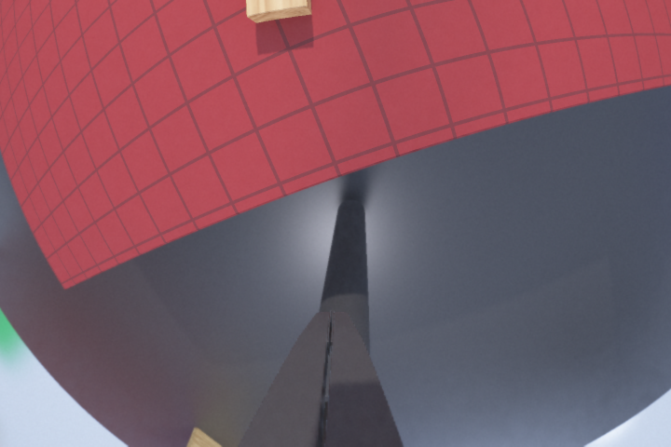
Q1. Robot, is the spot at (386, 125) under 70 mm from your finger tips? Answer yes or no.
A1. No

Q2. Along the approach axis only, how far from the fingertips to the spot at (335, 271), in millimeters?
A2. 375 mm

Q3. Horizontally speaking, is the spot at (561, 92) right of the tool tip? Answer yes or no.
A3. Yes

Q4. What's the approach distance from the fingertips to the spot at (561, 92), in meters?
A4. 0.108 m

